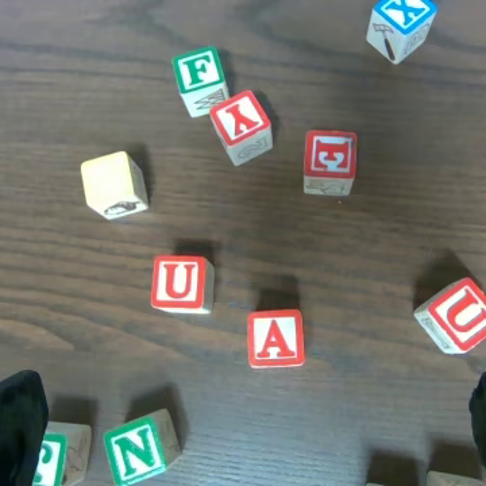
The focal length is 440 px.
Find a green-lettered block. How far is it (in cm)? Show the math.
Location: (201, 81)
Endpoints: (193, 52), (208, 109)
Apparent span = √((208 − 193)² + (109 − 52)²) = 59 px
Actual span ≈ 3.7 cm
Distance from the camera = focal length × actual span ÷ apparent span = 440 × 3.7 ÷ 59 = 27.6 cm
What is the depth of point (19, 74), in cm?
33.6
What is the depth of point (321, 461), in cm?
25.0
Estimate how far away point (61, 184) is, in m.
0.309
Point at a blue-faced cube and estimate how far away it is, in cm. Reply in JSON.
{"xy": [405, 31], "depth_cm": 27.6}
